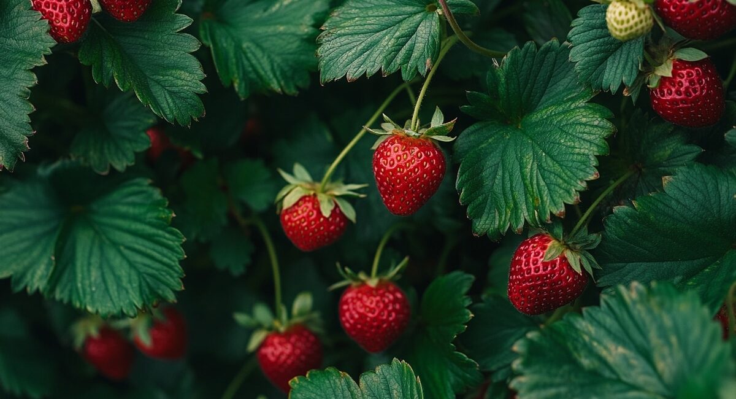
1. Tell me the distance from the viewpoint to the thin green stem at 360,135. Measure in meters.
~0.380 m.
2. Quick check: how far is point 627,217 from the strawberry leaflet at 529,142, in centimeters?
~4.3 cm.
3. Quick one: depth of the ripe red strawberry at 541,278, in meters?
~0.348 m.
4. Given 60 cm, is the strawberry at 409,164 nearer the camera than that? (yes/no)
Yes.
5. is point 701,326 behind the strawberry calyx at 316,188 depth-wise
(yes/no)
No.
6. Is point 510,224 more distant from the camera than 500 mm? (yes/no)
No.
